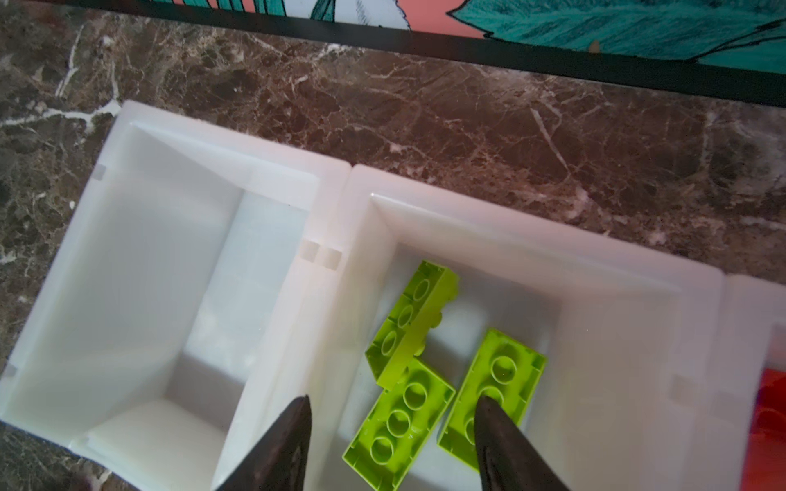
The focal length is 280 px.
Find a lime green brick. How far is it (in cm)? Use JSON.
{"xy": [407, 411], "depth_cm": 14.5}
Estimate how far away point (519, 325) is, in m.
0.156
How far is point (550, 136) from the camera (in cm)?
17.0
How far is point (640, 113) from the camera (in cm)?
16.3
